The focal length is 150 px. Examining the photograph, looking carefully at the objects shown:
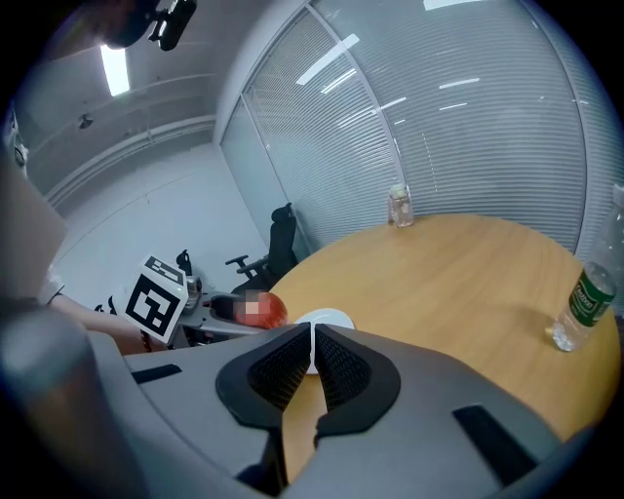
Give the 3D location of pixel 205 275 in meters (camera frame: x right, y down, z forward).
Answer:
(-1.683, 0.386, 1.971)

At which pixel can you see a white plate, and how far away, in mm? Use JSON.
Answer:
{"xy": [330, 317], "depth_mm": 307}

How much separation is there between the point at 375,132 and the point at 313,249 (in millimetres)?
1209

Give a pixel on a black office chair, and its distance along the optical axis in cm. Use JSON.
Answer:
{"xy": [286, 237], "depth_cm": 132.3}

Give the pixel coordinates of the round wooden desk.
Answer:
(458, 273)

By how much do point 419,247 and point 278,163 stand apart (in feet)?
4.480

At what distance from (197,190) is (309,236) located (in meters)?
1.897

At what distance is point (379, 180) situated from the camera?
80.1cm

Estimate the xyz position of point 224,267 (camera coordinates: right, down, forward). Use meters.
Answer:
(-1.415, 0.272, 2.131)

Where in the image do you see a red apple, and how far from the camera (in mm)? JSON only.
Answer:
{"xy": [278, 311], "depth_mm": 204}

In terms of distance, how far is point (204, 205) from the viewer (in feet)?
6.176

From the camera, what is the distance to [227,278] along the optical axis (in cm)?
217.1

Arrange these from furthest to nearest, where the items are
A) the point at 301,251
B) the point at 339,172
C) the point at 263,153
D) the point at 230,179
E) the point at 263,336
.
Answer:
the point at 230,179 > the point at 301,251 > the point at 263,153 > the point at 339,172 > the point at 263,336

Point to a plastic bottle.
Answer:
[582,296]

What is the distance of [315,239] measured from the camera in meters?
1.495

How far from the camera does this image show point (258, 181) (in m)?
1.624

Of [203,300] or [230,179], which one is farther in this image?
[230,179]

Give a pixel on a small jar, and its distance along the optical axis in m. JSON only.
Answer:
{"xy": [398, 207], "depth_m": 0.572}

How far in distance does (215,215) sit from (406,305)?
8.203ft

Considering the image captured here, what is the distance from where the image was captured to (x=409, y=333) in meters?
0.207

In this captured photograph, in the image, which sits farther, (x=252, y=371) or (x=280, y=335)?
(x=280, y=335)

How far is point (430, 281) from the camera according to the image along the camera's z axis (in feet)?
0.925

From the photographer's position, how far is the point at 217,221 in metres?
2.015
